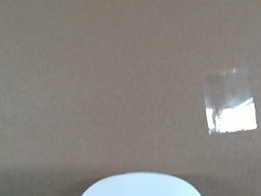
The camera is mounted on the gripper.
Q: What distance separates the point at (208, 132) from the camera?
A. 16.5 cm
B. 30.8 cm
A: A
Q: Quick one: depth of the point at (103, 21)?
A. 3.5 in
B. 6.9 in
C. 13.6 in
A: B
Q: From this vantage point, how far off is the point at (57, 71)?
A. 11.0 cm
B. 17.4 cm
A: B
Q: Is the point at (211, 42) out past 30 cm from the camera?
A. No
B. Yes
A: A
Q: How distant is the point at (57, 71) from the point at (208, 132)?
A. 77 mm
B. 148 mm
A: A
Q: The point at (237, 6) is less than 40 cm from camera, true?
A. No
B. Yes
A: B
